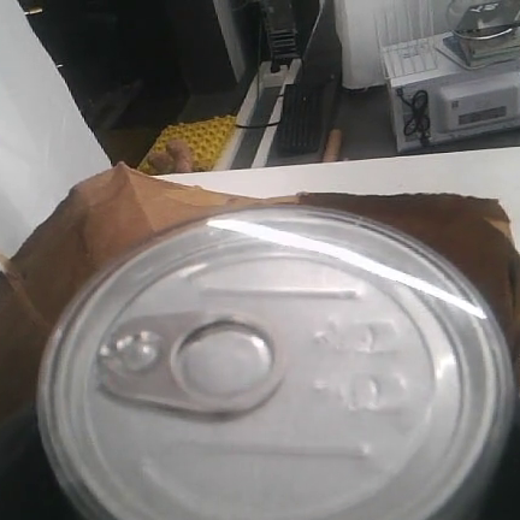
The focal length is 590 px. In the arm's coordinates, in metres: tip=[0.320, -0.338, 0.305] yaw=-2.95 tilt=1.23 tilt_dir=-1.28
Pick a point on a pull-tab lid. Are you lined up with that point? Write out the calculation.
Pull-tab lid: pixel (277, 367)
Where the gripper would land if lowered vertically: (277, 420)
Error right in the picture: about 0.008 m
Error up in the picture: about -0.012 m (measured in the arm's xy plane; from this camera angle, the point appears above the landing spot)
Picture right, in the arm's axes = (cos(yaw), sin(yaw)) = (cos(-2.95), sin(-2.95)) = (-0.982, -0.190)
Picture up, in the arm's axes = (-sin(yaw), cos(yaw)) = (0.190, -0.982)
Move = error right * picture right + error up * picture up = 0.008 * (-0.982, -0.190) + (-0.012) * (0.190, -0.982) = (-0.010, 0.010) m
Goal = tip + move = (0.320, -0.338) + (-0.010, 0.010) = (0.310, -0.328) m
Distance to move = sqrt((-0.010)^2 + 0.010^2) = 0.014 m
Lined up (within 0.02 m)? 0.014 < 0.02, so yes
